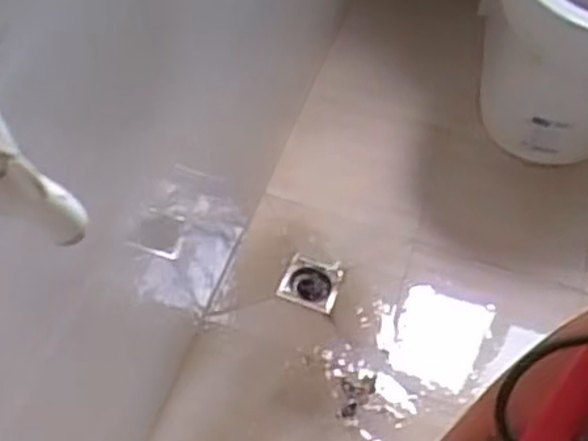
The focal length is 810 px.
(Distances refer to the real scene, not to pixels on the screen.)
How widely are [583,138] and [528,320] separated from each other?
35.4cm

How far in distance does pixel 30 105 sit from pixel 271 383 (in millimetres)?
572

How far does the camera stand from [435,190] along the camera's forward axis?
1.55 m

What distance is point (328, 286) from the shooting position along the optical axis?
143.2 centimetres

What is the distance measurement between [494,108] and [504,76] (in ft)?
0.19

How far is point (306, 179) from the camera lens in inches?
61.09

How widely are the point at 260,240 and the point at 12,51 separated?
1.896ft

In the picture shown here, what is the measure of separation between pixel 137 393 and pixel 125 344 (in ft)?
0.26

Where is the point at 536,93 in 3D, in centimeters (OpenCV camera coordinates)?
(40.8, -21.4, 142.0)

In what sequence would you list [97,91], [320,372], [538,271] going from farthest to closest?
[538,271] > [320,372] > [97,91]

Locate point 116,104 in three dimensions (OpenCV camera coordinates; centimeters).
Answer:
(-27.5, -18.0, 124.3)

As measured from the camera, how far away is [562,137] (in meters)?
1.53

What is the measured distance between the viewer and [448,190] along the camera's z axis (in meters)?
1.56

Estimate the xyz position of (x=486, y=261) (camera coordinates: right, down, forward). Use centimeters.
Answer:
(35.1, 7.6, 153.3)

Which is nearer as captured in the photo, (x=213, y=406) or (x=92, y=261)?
(x=213, y=406)

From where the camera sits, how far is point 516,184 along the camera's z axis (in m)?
1.59

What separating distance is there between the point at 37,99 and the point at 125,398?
469mm

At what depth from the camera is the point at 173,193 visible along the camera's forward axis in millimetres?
1555

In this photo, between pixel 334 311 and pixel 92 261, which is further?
pixel 92 261

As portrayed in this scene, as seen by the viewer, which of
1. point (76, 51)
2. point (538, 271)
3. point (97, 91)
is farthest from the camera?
point (538, 271)

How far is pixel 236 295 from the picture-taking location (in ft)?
4.57

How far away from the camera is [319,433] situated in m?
1.26

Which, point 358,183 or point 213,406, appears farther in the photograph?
point 358,183
